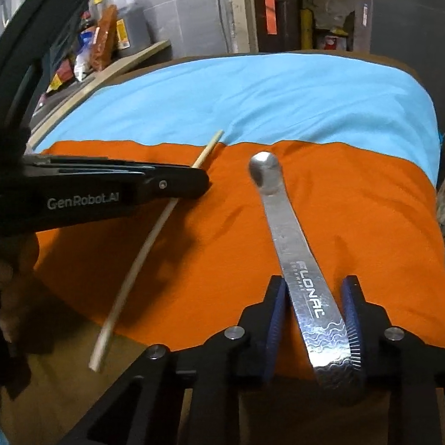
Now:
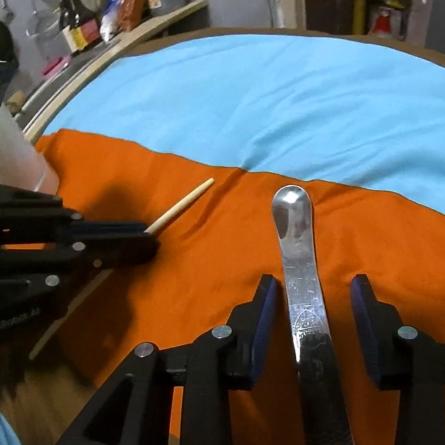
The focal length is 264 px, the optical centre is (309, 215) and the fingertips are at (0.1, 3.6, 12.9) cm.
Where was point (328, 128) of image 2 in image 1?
[286, 111]
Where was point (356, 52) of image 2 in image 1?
[303, 60]
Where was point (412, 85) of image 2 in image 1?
[349, 77]
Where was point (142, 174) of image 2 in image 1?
[139, 160]
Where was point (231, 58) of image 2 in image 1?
[202, 75]
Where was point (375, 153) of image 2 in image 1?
[322, 119]
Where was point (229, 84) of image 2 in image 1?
[203, 92]
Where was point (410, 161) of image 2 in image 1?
[349, 120]
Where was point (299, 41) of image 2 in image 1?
[256, 58]
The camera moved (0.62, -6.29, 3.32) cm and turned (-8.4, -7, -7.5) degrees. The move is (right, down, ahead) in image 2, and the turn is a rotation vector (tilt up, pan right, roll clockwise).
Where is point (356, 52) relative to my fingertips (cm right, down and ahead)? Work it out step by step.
Match in image 1: (303, 60)
Lens distortion: too large to triangulate
Depth: about 18.8 cm
Right of the camera: about 3.9 cm
Down from the camera: about -13.7 cm
Offset = (right, down, depth) - fingertips = (3.9, -13.7, 18.8) - (0.1, 3.6, 12.9) = (3.8, -17.3, 5.9) cm
If I closed now, would that point be between the fingertips? no
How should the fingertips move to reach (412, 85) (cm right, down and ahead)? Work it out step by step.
Match in image 1: (349, 77)
Lens distortion: large, but it mostly cancels out here
With the camera's turn undone = (349, 77) rotated by (8.4, 7, 7.5) degrees = (411, 27)
Shift in y = 27 - 85 = -58 px
Pixels from centre = 27 - 215 = -188 px
Depth = (focal length * move down - pixels from centre * move ahead) / shift = (264 * (-6.29) - (-188) * 3.32) / (-58) = (-1660.56 - (-624.16)) / (-58) = -1036.4 / (-58) = 17.9 cm
Right of the camera: about 8.2 cm
Down from the camera: about -10.3 cm
Offset = (right, down, depth) - fingertips = (8.2, -10.3, 17.9) - (0.1, 3.6, 12.9) = (8.1, -13.9, 5.0) cm
If I closed now, would that point be between the fingertips? no
